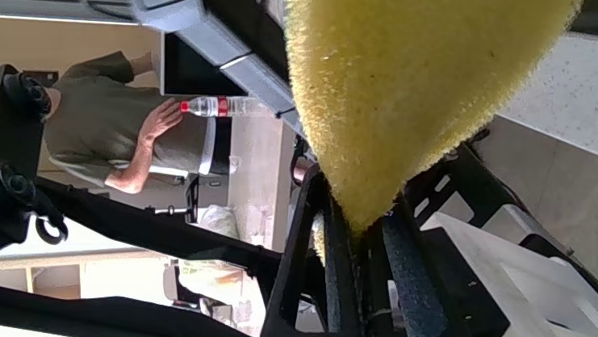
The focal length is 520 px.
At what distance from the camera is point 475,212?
2.060ft

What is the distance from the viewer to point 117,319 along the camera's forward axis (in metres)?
0.217

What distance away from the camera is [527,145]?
170.3 cm

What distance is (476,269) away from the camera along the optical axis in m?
0.347

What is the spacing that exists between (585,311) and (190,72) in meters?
1.253

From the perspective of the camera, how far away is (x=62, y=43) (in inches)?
124.14

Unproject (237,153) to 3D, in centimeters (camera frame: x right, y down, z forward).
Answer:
(-22.0, -4.8, 186.2)

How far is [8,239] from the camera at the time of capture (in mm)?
167

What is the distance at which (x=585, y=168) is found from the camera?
4.910ft

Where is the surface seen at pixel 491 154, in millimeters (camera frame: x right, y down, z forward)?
(682, -46, 1856)

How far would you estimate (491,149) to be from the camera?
6.097 feet

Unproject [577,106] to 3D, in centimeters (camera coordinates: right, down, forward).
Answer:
(26.1, -5.8, 49.1)

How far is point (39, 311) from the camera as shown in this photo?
0.197 m
